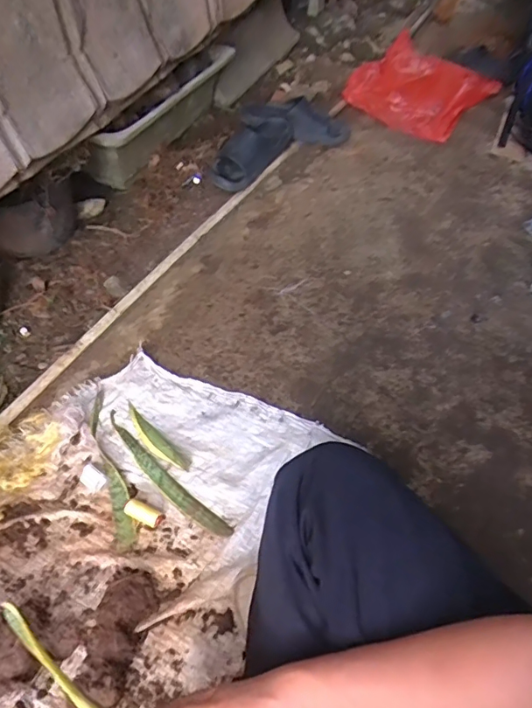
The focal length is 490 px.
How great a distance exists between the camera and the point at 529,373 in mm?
934

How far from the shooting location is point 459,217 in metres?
1.22

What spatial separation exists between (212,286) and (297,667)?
73.8 cm

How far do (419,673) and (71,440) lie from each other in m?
0.60

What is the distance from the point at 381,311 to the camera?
3.265 feet

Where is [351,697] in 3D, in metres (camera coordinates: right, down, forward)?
(0.071, 0.284, 0.409)

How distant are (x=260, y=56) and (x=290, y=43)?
0.668ft

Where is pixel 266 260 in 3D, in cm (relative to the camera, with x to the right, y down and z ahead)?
(0.1, -20.3, 108.0)

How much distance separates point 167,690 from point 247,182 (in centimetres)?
100.4

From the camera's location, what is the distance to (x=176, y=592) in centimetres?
67.5

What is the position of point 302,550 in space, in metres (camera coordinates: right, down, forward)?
(0.035, 0.189, 0.476)

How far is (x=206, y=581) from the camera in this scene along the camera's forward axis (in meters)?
0.67

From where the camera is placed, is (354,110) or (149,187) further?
(354,110)

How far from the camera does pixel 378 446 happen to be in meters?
0.83

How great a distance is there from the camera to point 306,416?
83.9 cm

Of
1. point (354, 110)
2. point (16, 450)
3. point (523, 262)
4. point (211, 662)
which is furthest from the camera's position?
point (354, 110)

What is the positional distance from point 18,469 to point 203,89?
959 millimetres

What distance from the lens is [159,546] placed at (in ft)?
2.32

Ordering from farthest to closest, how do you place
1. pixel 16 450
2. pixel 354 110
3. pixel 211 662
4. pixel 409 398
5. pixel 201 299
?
pixel 354 110
pixel 201 299
pixel 409 398
pixel 16 450
pixel 211 662

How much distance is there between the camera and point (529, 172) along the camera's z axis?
138.9 centimetres

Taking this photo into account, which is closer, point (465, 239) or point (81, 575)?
point (81, 575)

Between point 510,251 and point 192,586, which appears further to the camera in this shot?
point 510,251

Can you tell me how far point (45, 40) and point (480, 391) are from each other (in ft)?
2.97
